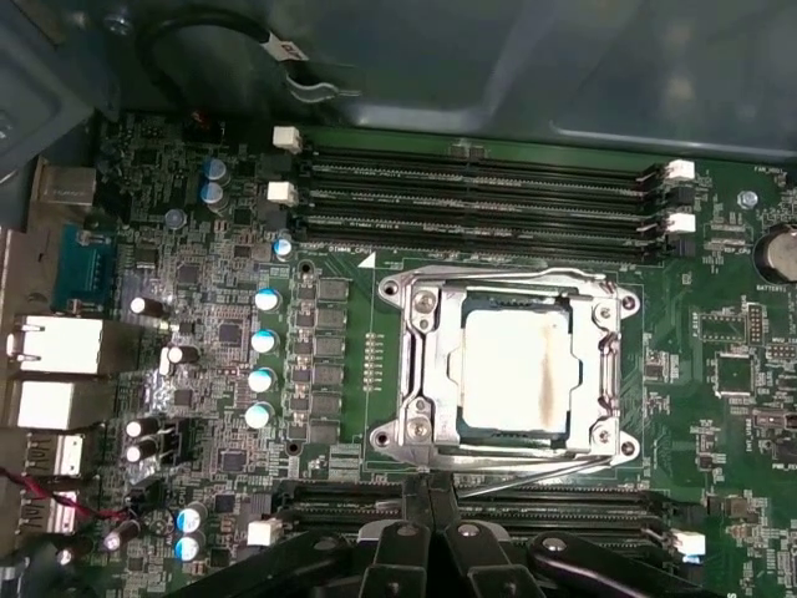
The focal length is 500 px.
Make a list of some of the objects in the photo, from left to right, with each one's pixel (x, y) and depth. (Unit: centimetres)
silver ethernet port: [50, 344]; 14.9 cm
blue silver capacitor: [187, 548]; 16.6 cm
blue silver capacitor: [192, 517]; 16.7 cm
blue silver capacitor: [213, 196]; 17.9 cm
blue silver capacitor: [214, 170]; 18.0 cm
blue silver capacitor: [259, 415]; 17.2 cm
blue silver capacitor: [260, 380]; 17.4 cm
blue silver capacitor: [263, 341]; 17.5 cm
blue silver capacitor: [265, 299]; 17.6 cm
blue silver capacitor: [283, 249]; 17.9 cm
black ram slot: [292, 491]; 16.7 cm
black ram slot: [310, 232]; 18.4 cm
black ram slot: [329, 208]; 18.8 cm
black ram slot: [384, 178]; 19.0 cm
black ram slot: [496, 168]; 19.3 cm
silver cpu processor: [502, 370]; 18.2 cm
black ram slot: [574, 204]; 19.5 cm
green computer motherboard: [709, 378]; 19.6 cm

